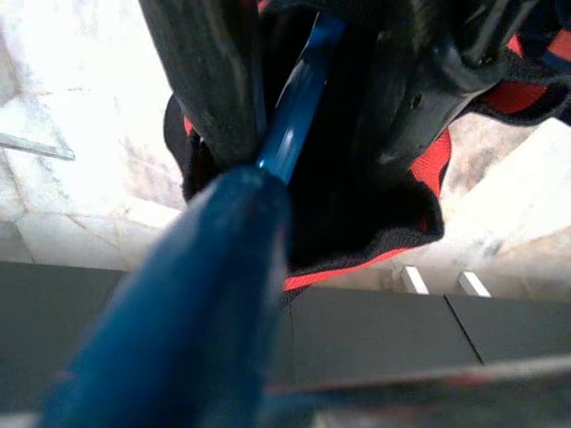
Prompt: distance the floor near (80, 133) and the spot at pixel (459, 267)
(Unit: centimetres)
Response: 111.2

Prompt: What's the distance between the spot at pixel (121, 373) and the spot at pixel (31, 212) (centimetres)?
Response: 108.6

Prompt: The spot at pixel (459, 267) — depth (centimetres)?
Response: 109.9

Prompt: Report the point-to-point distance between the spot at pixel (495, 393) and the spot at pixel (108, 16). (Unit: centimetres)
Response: 87.8

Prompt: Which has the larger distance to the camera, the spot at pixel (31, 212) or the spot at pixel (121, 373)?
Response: spot at pixel (31, 212)

